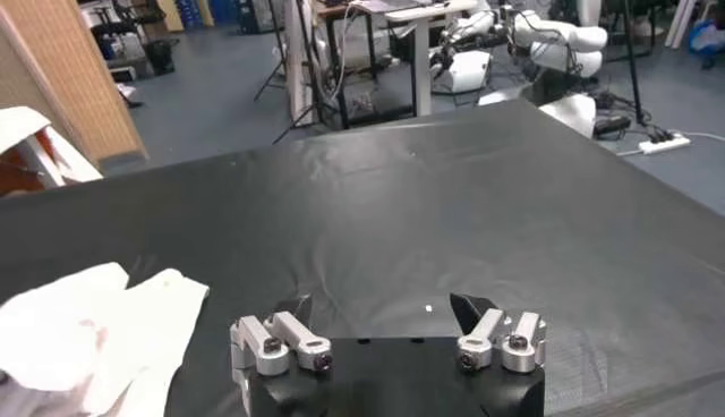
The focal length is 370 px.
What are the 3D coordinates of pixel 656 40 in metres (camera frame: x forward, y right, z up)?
(3.219, 2.549, 1.517)

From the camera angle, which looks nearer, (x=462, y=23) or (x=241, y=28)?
(x=462, y=23)

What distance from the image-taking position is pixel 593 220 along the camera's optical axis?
402 millimetres

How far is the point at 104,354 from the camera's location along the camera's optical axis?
31.4 centimetres

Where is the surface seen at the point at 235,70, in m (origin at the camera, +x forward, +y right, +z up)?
(4.202, -1.465, 1.624)

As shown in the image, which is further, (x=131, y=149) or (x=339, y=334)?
(x=131, y=149)

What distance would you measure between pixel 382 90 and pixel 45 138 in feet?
7.887

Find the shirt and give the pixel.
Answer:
(91,328)

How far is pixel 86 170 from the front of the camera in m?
1.208

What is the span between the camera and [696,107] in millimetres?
2258

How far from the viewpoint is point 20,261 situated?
46.8cm

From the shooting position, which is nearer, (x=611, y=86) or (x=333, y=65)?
(x=333, y=65)

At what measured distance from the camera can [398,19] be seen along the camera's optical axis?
1.379 m

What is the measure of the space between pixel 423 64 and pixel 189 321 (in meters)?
1.567

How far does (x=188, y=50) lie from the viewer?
5.428 meters

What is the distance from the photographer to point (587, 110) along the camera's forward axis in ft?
5.931

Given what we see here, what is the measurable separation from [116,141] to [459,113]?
2452 millimetres

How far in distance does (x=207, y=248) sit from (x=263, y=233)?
0.067m
